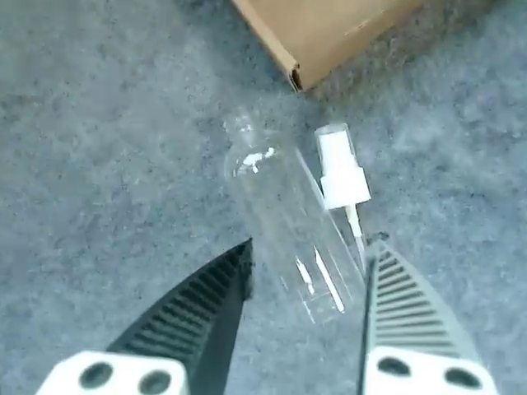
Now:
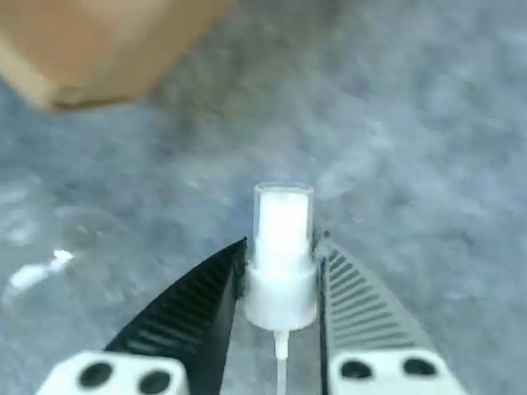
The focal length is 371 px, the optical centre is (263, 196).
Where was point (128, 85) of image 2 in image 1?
[305, 78]
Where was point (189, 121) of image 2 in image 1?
[324, 108]
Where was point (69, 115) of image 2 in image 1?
[255, 97]
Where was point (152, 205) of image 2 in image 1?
[288, 156]
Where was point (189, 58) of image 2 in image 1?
[332, 74]
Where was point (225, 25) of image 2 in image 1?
[356, 60]
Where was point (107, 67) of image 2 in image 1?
[313, 59]
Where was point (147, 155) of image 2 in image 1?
[294, 125]
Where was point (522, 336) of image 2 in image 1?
out of view
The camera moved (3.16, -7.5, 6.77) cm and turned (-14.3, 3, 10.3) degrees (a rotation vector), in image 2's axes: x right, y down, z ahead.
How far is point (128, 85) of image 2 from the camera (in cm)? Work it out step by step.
Same point in image 1: (305, 78)
Lens distortion: small
Without the rotation = (305, 78) rotated by (14.3, -3, -10.3) degrees = (256, -39)
Parallax in x = 256 - 128 = 128 px
Pixels from centre = 256 - 263 = -7 px
Depth = (focal length · move right - pixels from centre · move ahead) / parallax = (371 · 3.16 - (-7) · 6.77) / 128 = (1172.36 - (-47.39)) / 128 = 1219.75 / 128 = 9.5 cm
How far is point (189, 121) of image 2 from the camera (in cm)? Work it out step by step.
Same point in image 1: (324, 108)
Lens distortion: small
Without the rotation = (324, 108) rotated by (14.3, -3, -10.3) degrees = (282, -6)
Parallax in y = -6 - 121 = -127 px
Pixels from centre = -6 - 196 = -202 px
Depth = (focal length · move down - pixels from centre · move ahead) / parallax = (371 · (-7.5) - (-202) · 6.77) / (-127) = (-2782.5 - (-1367.54)) / (-127) = -1414.96 / (-127) = 11.1 cm
